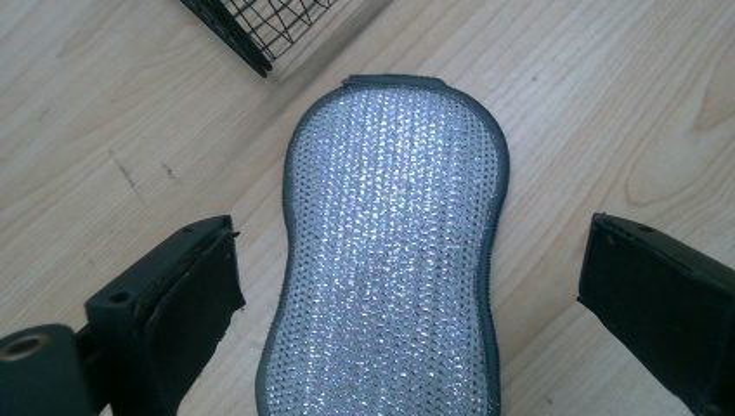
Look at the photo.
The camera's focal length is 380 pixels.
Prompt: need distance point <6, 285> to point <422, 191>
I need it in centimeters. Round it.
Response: 25

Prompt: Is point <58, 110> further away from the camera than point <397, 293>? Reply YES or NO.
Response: YES

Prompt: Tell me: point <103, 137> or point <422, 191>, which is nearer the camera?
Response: point <422, 191>

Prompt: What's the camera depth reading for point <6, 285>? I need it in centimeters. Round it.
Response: 22

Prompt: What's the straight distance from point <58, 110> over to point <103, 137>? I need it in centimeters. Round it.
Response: 4

